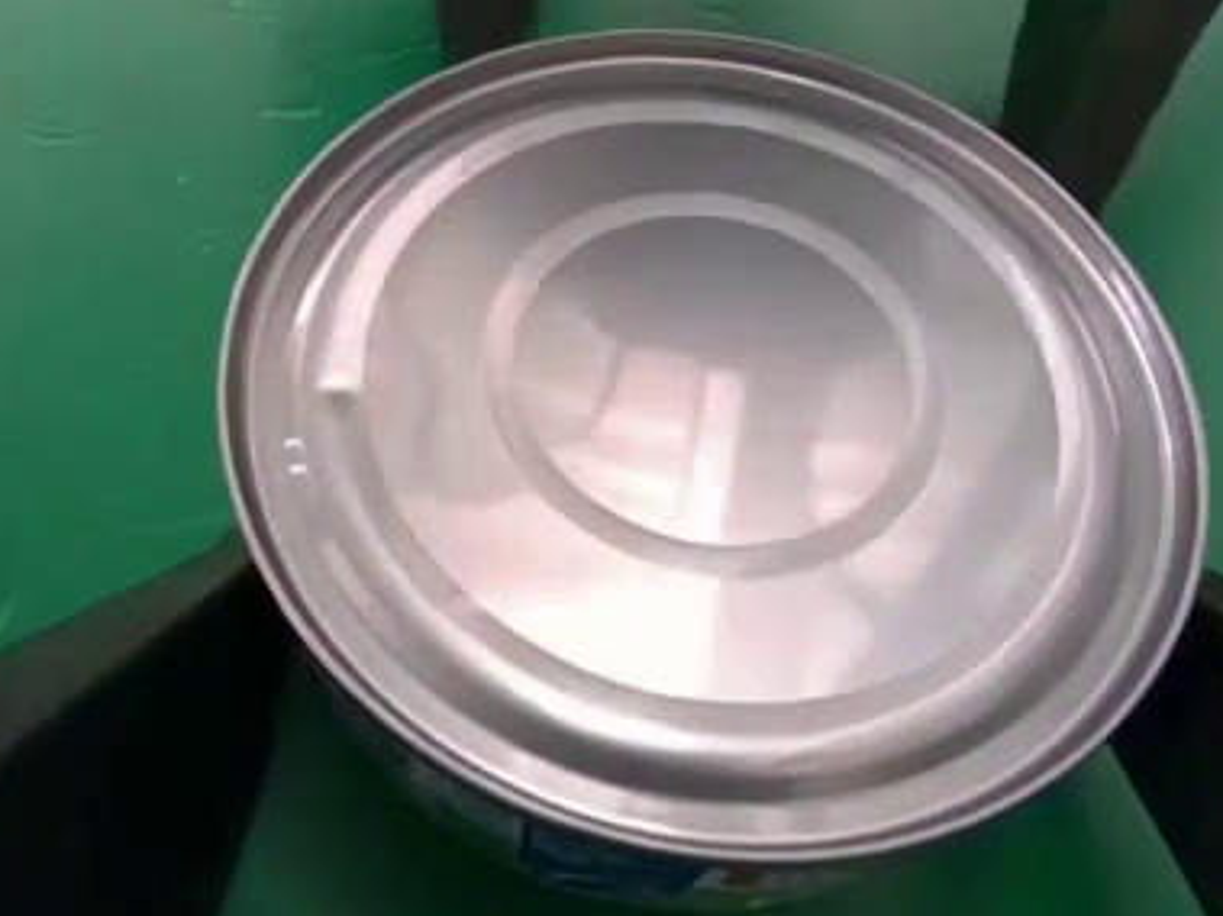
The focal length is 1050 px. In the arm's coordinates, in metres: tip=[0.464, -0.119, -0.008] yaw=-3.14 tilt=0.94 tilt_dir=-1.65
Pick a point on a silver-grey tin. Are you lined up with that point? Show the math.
Silver-grey tin: at (714, 462)
Going straight down, the gripper lands at: (695, 588)
Gap right in the picture ≈ -0.004 m
Gap up in the picture ≈ -0.001 m
Picture right, in the arm's axes = (cos(yaw), sin(yaw)) = (cos(-3.14), sin(-3.14)) = (-1.000, -0.002)
Picture up, in the arm's axes = (-sin(yaw), cos(yaw)) = (0.002, -1.000)
Move = gap right × picture right + gap up × picture up = -0.004 × (-1.000, -0.002) + (-0.001) × (0.002, -1.000) = (0.004, 0.001) m
Goal = tip + move = (0.464, -0.119) + (0.004, 0.001) = (0.468, -0.118) m
Length of the move = √(0.004² + 0.001²) = 0.004 m
Lined up (within 0.02 m)? 0.004 < 0.02, so yes
